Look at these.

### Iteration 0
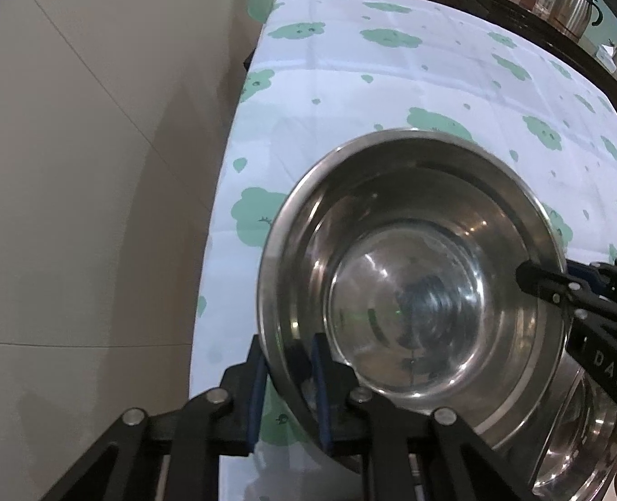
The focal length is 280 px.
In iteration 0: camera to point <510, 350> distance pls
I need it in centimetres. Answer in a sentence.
It's roughly 13.7 cm from the lens.

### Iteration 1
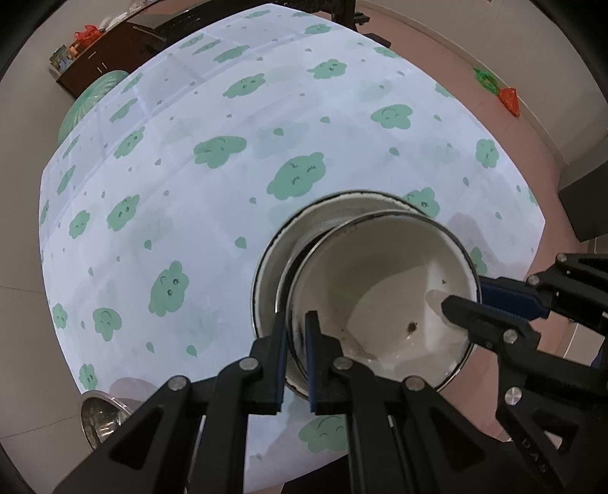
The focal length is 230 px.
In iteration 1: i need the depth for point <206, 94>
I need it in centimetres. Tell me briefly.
Around 27.0 cm.
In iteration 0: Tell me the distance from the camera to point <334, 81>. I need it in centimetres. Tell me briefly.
Around 22.1 cm.
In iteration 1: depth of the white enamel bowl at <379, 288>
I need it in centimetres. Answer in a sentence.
The white enamel bowl at <379, 288> sits about 14.9 cm away.
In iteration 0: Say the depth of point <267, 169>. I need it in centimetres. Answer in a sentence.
I'd estimate 19.5 cm.
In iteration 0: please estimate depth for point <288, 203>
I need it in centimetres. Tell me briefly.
Estimated at 12.0 cm.
